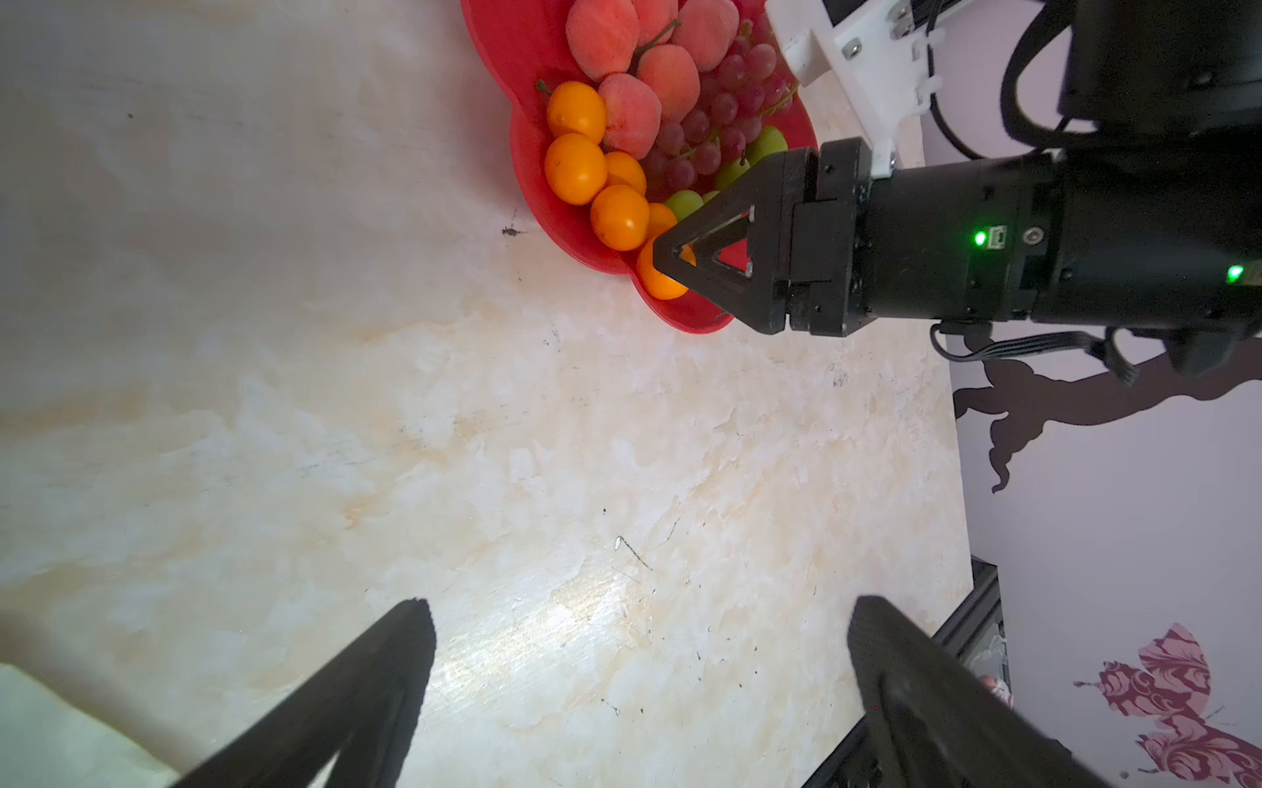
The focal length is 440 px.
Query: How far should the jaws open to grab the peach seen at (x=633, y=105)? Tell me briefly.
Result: The peach seen at (x=633, y=105): about 3.1 cm.
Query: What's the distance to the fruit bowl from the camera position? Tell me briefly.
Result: I'd say 22.1 cm.
